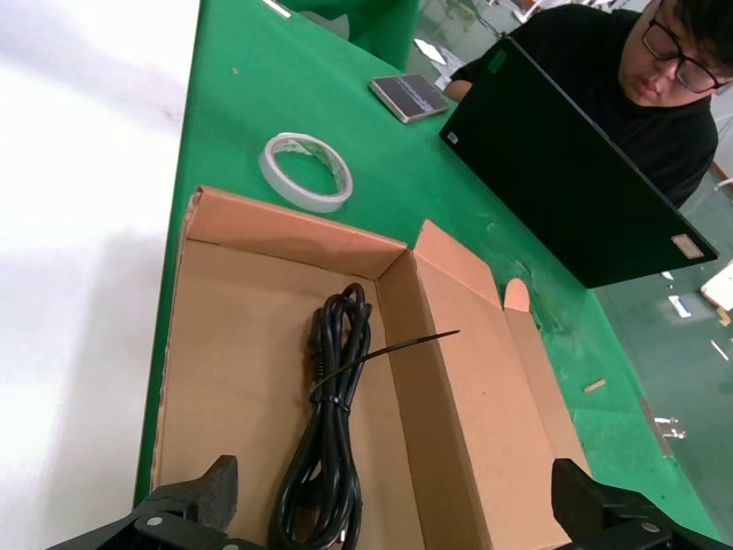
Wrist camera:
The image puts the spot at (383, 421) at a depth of 335 millimeters.
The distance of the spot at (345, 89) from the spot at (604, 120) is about 472 millimeters.
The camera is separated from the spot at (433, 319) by 354 millimeters.
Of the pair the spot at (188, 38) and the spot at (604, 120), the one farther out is the spot at (604, 120).
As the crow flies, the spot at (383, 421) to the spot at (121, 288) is 201 millimeters.
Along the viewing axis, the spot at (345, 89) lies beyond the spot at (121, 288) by 301 millimeters.
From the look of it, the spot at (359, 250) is 374 millimeters from the camera.
